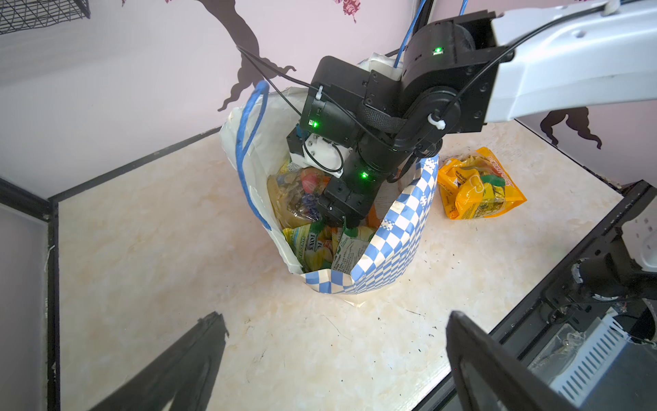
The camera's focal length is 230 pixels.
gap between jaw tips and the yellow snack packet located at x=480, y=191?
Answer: 44.8 centimetres
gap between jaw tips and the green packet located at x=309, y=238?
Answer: 28.2 centimetres
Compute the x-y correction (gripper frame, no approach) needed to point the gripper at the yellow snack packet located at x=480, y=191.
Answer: right by 28.4 centimetres, then down by 10.2 centimetres
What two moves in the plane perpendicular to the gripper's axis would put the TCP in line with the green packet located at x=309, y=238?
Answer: left by 3.5 centimetres, then down by 13.8 centimetres
